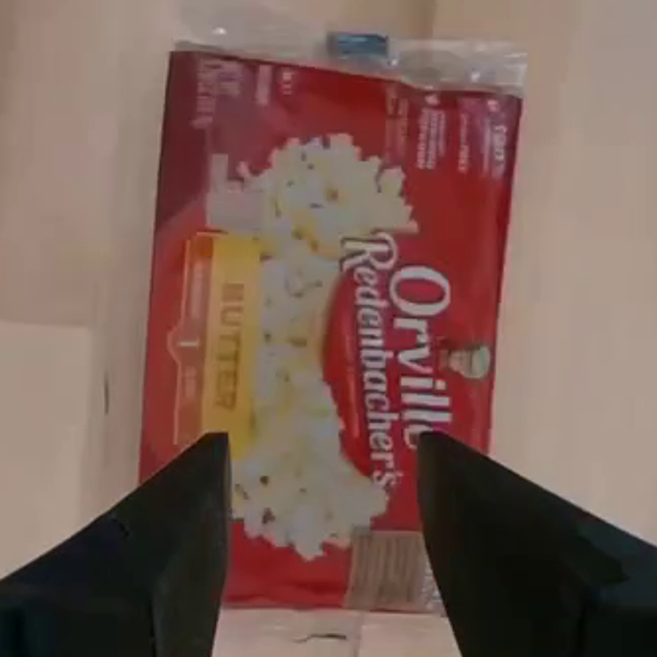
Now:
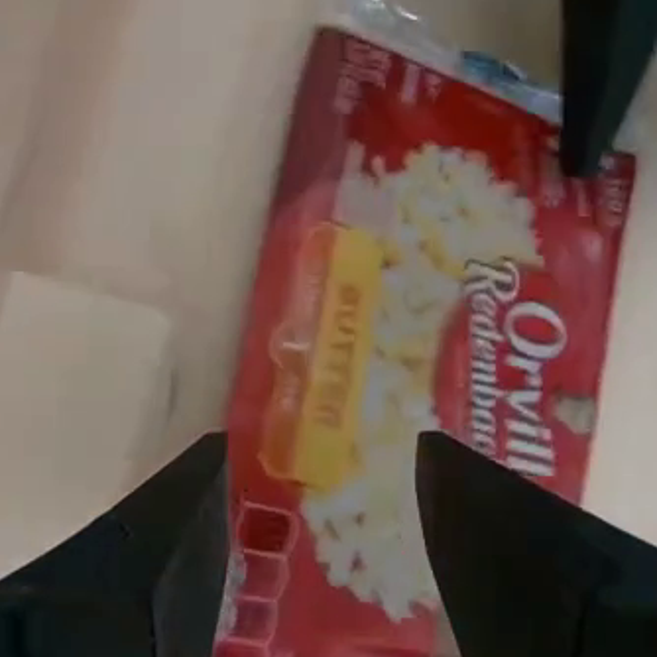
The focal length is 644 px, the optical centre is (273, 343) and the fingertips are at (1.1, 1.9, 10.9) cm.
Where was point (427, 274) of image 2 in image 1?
[305, 259]
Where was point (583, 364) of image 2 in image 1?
[473, 314]
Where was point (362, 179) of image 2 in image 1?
[231, 186]
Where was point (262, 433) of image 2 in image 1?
[173, 421]
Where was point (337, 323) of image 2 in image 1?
[223, 318]
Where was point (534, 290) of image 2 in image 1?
[412, 254]
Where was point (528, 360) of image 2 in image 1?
[414, 320]
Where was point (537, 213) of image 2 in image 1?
[407, 181]
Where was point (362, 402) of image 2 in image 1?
[256, 382]
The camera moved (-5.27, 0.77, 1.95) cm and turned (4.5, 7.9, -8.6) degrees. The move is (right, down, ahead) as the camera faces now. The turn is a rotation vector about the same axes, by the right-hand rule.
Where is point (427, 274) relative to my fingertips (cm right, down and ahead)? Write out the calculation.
Match in image 1: (305, 259)
Lens distortion: small
With the camera's turn undone = (305, 259) rotated by (-4.5, -7.9, 8.6) degrees = (225, 309)
Parallax in x = 225 - 427 = -202 px
Pixels from centre = 225 - 273 = -48 px
Depth = (focal length * move right - pixels from centre * move ahead) / parallax = (644 * (-5.27) - (-48) * 1.95) / (-202) = (-3393.88 - (-93.6)) / (-202) = -3300.28 / (-202) = 16.3 cm
Right of the camera = (x - centre x) * depth / focal length = (427 - 273) * 16.3 / 644 = 3.9 cm
Down from the camera = (y - centre y) * depth / focal length = (274 - 343) * 16.3 / 644 = -1.7 cm
Offset = (right, down, depth) - fingertips = (3.9, -1.7, 16.3) - (1.1, 1.9, 10.9) = (2.8, -3.6, 5.4) cm
Between the fingers? no
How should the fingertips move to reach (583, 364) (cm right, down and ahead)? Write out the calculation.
Match in image 1: (473, 314)
Lens distortion: small
With the camera's turn undone = (473, 314) rotated by (-4.5, -7.9, 8.6) degrees = (378, 387)
Parallax in x = 378 - 583 = -205 px
Pixels from centre = 378 - 273 = 105 px
Depth = (focal length * move right - pixels from centre * move ahead) / parallax = (644 * (-5.27) - 105 * 1.95) / (-205) = (-3393.88 - 204.75) / (-205) = -3598.63 / (-205) = 17.6 cm
Right of the camera = (x - centre x) * depth / focal length = (583 - 273) * 17.6 / 644 = 8.5 cm
Down from the camera = (y - centre y) * depth / focal length = (364 - 343) * 17.6 / 644 = 0.6 cm
Offset = (right, down, depth) - fingertips = (8.5, 0.6, 17.6) - (1.1, 1.9, 10.9) = (7.4, -1.3, 6.7) cm
Between the fingers? no
